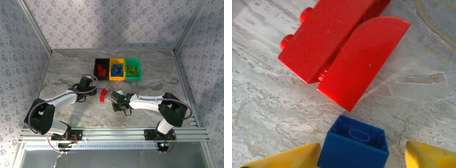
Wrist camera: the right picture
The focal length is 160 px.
Q1. Is the blue brick at (355, 152) left or right of the gripper, and by how much? Tell me briefly.
A1. That's 4 millimeters to the left.

